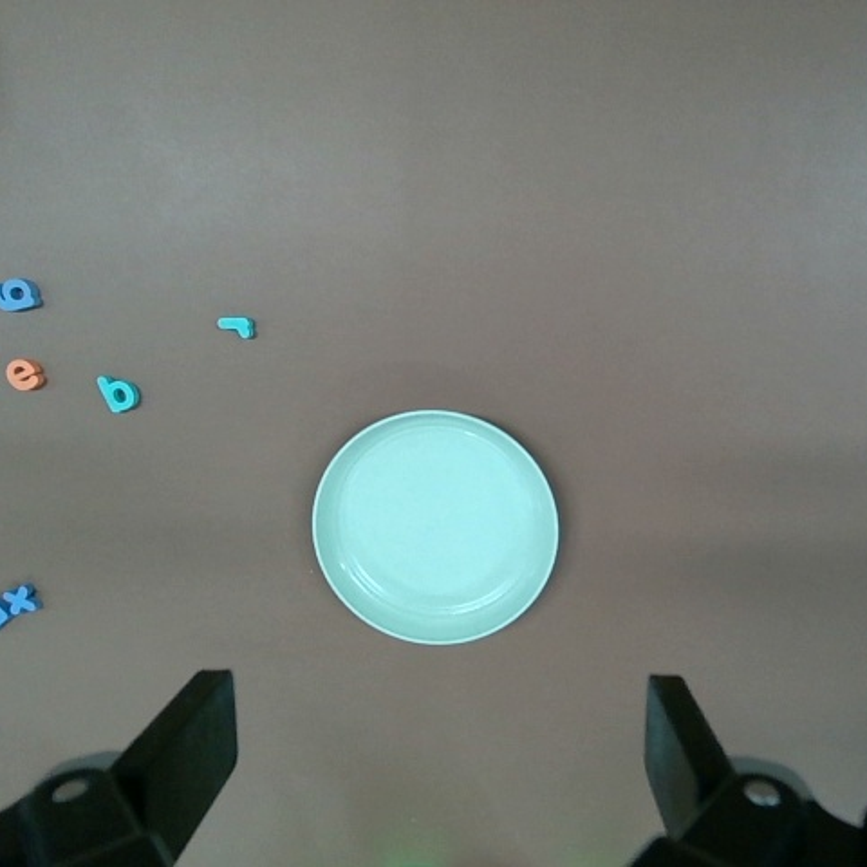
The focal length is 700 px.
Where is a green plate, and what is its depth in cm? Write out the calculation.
Pixel: (436, 513)
Endpoints: (313, 527), (557, 527)
Size in the image = 557 - 313 = 244 px
Real size ~ 19.7 cm
Distance = focal length * real size / size in the image = 700 * 19.7 / 244 = 56.5 cm
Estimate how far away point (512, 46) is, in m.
0.506
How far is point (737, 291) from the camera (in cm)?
53.4
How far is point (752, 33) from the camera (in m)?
0.496
